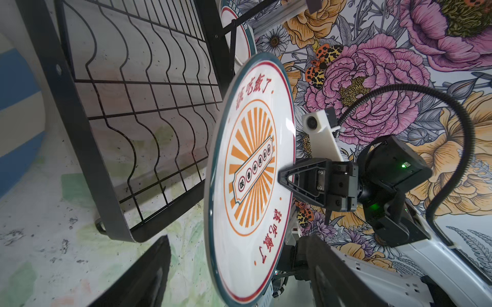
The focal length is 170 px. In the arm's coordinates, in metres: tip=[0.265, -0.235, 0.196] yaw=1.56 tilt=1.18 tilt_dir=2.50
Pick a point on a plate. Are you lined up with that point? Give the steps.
Plate: pixel (250, 170)
Going straight down, the gripper lands at: (134, 238)
Offset right in the image ≈ 0.048 m
Offset up in the image ≈ 0.055 m
Image right, in the arm's axes = (cos(yaw), sin(yaw)) = (cos(1.56), sin(1.56)) = (0.011, 1.000)
Image up, in the arm's axes = (-sin(yaw), cos(yaw)) = (-1.000, 0.011)
Move = offset right · image right + offset up · image up = 0.048 · (0.011, 1.000) + 0.055 · (-1.000, 0.011) = (-0.054, 0.049) m
Goal = tip + move = (0.265, -0.235) + (-0.054, 0.049) = (0.211, -0.186) m
Distance to move = √((-0.054)² + 0.049²) = 0.073 m
Lined up (within 0.02 m)? 0.073 ≥ 0.02, so no
